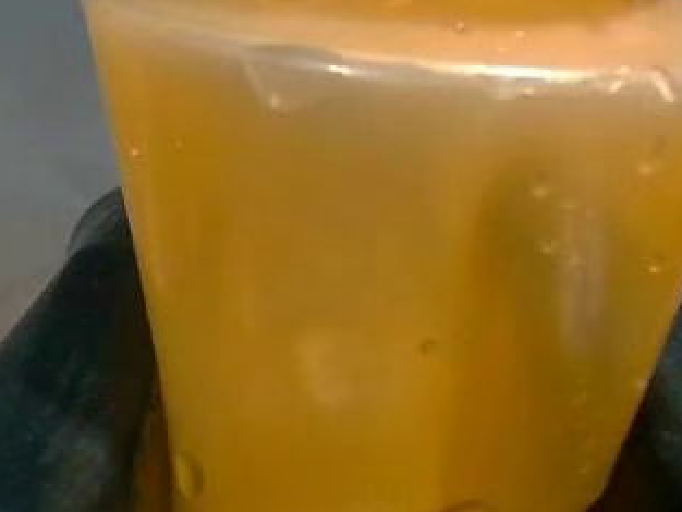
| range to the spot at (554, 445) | 0.063 meters. |
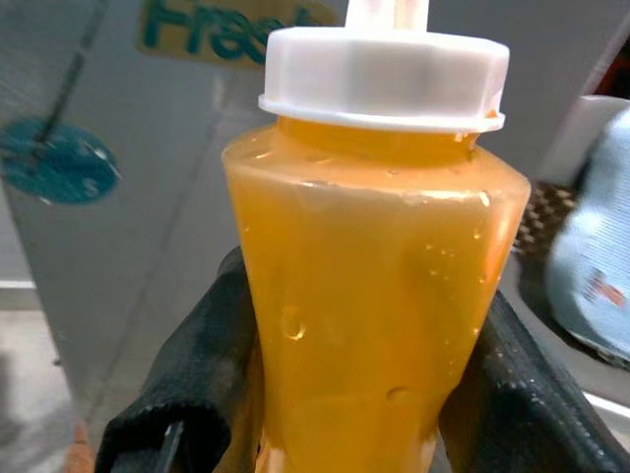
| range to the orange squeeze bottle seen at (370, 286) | 0.055 meters. |
